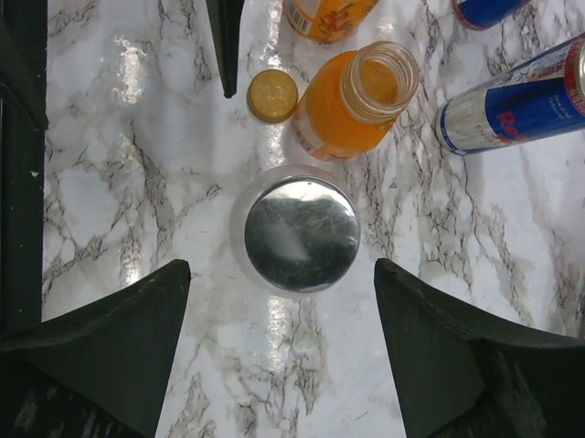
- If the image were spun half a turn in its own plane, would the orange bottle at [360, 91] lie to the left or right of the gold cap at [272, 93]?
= left
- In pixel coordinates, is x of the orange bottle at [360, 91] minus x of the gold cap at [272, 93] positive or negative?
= positive
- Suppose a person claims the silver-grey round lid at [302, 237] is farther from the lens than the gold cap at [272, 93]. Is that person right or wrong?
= wrong
